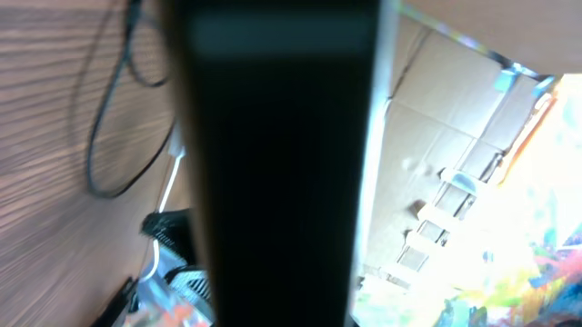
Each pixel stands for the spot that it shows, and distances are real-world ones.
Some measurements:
Q: Measure how far pixel (x=533, y=223) and pixel (x=436, y=90) are from each other. A rough figure will do.
A: roughly 65cm
Q: How much is the distance from pixel (x=187, y=254) to pixel (x=520, y=283)? A rough figure will do.
A: Best guess: 140cm.
Q: Which lies at the greater depth: pixel (x=520, y=283) or pixel (x=187, y=254)?
A: That's pixel (x=520, y=283).
